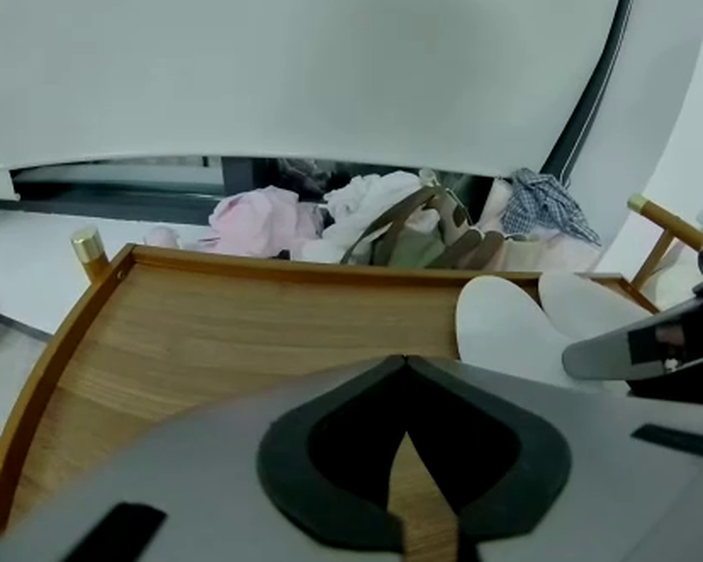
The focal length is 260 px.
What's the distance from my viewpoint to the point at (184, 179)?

73.9 centimeters

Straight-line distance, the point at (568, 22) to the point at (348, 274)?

76.2 centimeters

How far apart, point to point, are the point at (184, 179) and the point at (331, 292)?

81.1 centimeters

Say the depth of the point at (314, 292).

21.6 centimeters

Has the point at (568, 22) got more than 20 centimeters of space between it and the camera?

yes

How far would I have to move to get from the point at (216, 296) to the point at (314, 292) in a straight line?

7.8 centimeters

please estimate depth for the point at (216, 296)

20.0 centimeters

